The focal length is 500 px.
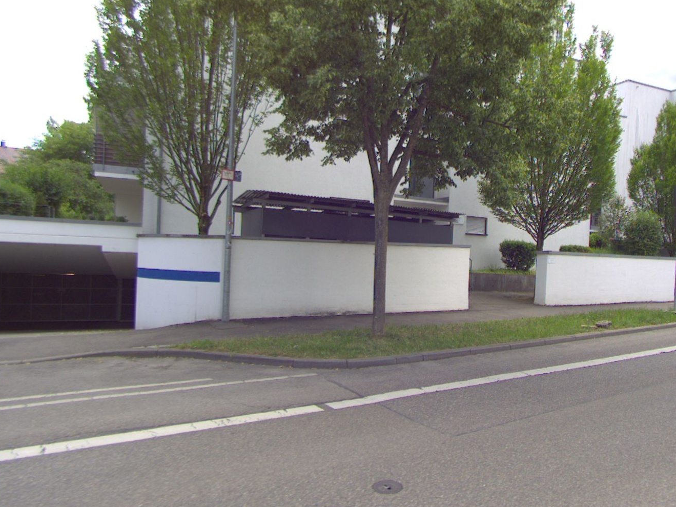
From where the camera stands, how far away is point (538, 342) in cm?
895

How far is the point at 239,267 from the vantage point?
34.7 feet

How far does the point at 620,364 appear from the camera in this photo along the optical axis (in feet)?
23.5

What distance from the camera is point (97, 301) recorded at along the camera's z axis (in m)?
25.5

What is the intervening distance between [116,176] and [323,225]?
9.28 meters

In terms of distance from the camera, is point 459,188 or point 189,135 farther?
point 459,188

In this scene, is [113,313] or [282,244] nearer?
[282,244]

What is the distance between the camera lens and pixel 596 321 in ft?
35.9

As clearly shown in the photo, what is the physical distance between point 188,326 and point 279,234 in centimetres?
273

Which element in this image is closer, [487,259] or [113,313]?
[487,259]

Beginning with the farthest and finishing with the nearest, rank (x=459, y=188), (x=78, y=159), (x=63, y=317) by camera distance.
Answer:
(x=78, y=159)
(x=63, y=317)
(x=459, y=188)

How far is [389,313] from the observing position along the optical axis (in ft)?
38.3

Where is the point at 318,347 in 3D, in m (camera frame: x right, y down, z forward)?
(-0.28, 1.37, 7.71)

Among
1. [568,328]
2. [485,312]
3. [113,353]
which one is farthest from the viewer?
[485,312]

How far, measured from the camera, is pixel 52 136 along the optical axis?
40.2m

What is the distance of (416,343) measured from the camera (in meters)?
8.22

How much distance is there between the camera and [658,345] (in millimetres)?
8808

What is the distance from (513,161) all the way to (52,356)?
9.37 m

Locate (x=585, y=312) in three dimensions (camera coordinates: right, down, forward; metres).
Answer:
(6.48, 1.49, 12.68)

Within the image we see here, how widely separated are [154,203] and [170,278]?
4.95 metres

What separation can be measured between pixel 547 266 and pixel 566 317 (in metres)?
3.77

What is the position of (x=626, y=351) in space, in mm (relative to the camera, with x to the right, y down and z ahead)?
(4896, 1610, 8164)

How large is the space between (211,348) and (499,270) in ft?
45.8
